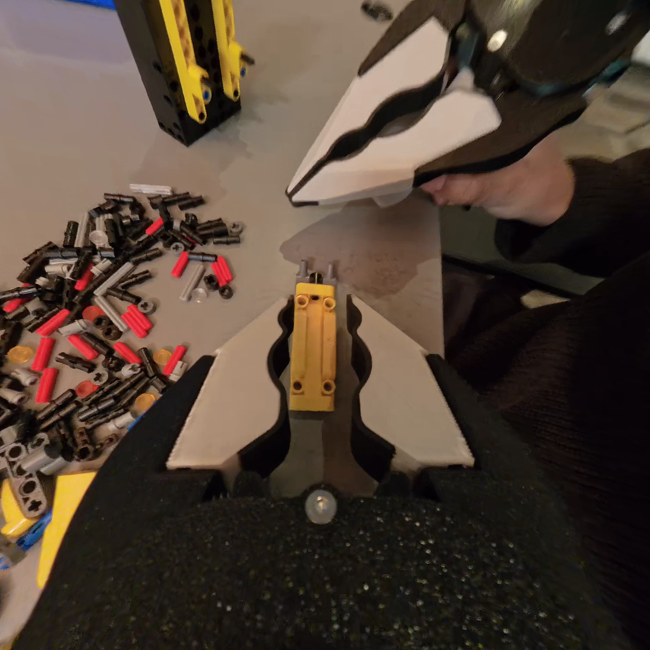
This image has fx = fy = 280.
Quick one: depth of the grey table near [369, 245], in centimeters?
19.4cm
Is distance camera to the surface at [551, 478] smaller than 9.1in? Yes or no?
Yes
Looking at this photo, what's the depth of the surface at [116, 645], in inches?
1.5in
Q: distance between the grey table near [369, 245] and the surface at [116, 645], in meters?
0.194m
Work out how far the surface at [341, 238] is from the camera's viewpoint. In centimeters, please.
19.2cm
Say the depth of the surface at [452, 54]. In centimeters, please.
14.2cm
